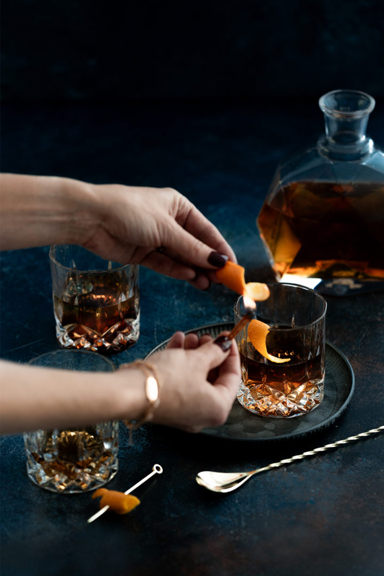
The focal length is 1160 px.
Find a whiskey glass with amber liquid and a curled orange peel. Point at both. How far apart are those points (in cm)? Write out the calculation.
Whiskey glass with amber liquid: pixel (73, 444), depth: about 97.2 cm
Curled orange peel: pixel (239, 283), depth: about 104.0 cm
Difference in the image plane: about 19.5 cm
Depth difference = 104.0 - 97.2 = 6.8 cm
Distance = sqrt(difference in the image plane^2 + depth difference^2) = sqrt(19.5^2 + 6.8^2) = 20.7 cm
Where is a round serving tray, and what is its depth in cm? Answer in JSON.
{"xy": [285, 426], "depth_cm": 103.9}
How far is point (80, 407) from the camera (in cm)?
89.5
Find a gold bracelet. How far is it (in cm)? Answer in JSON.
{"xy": [149, 393], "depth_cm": 91.1}
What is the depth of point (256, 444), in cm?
100.8
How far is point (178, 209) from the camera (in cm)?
108.8
